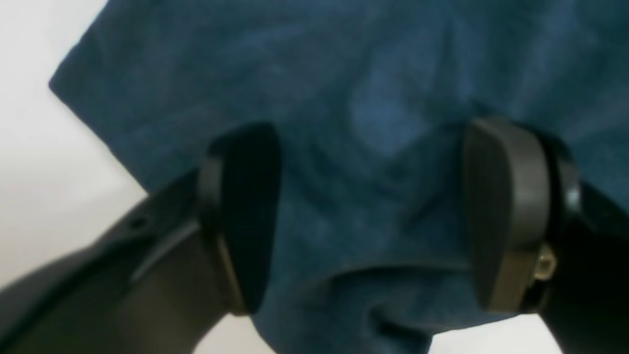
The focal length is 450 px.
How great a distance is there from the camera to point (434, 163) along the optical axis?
0.107 meters

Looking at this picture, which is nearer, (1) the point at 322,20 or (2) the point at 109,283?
(2) the point at 109,283

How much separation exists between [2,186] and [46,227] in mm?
20

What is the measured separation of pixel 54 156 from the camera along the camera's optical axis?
164mm

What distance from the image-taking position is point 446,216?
110mm

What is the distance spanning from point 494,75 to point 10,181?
0.166 metres

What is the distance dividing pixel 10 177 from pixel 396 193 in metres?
0.140

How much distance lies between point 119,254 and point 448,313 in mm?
82

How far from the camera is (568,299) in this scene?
7.7 cm

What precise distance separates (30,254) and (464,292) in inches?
6.34

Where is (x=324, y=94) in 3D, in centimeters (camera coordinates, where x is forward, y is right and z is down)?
(10.9, 0.3, -2.0)

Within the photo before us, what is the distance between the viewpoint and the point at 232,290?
93 mm

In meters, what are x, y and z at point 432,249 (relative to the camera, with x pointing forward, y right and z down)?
(0.110, 0.030, 0.018)

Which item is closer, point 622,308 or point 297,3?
point 622,308

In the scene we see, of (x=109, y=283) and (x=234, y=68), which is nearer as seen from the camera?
(x=109, y=283)

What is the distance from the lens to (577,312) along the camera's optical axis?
7.5 cm

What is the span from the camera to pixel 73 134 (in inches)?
6.24

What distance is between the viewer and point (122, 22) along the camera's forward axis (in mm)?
131

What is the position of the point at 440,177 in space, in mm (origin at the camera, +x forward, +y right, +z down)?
(108, 31, 0)

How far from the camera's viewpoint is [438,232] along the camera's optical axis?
0.110m

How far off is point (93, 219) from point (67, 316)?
4.41 inches
